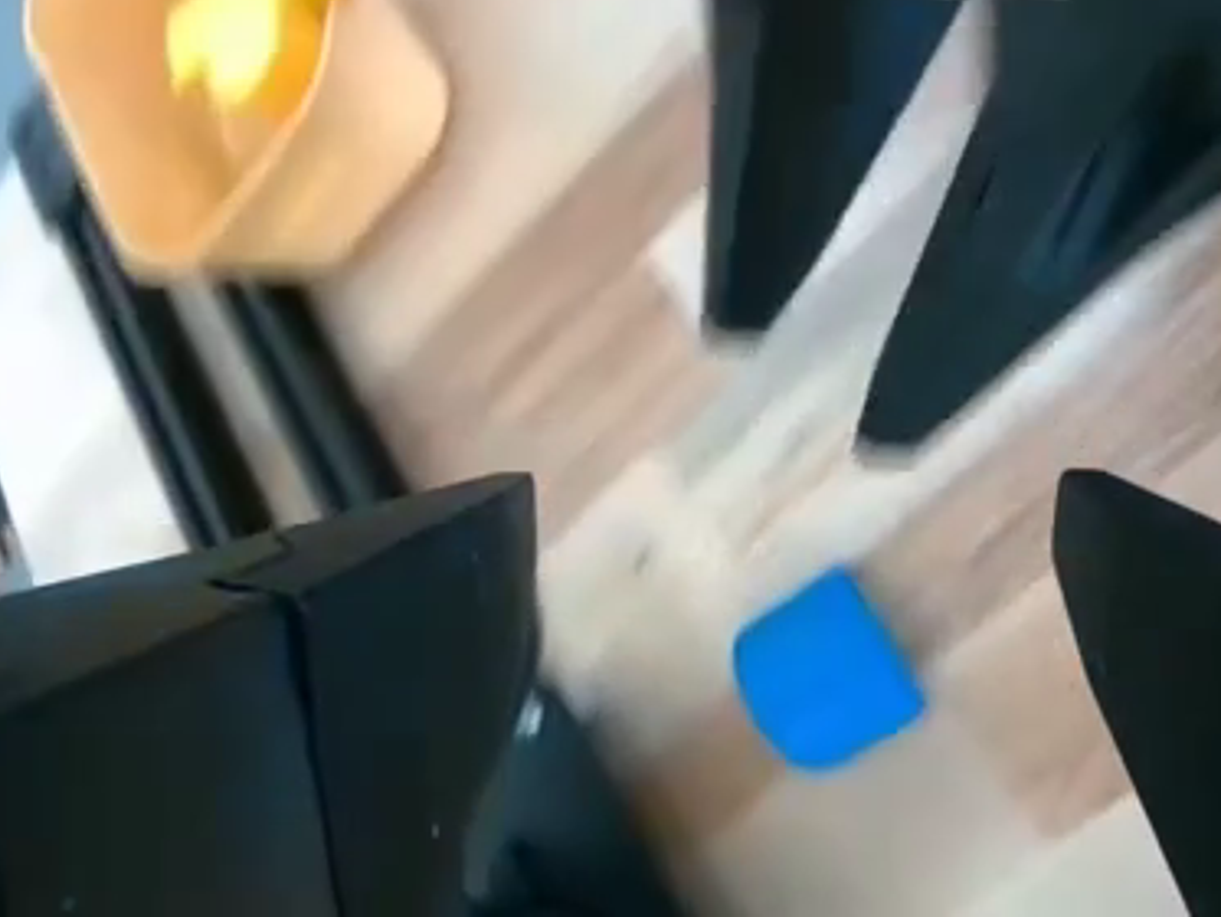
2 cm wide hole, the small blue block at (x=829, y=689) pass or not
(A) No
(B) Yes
A
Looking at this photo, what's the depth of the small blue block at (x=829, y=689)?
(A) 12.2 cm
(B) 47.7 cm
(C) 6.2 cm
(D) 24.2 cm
D
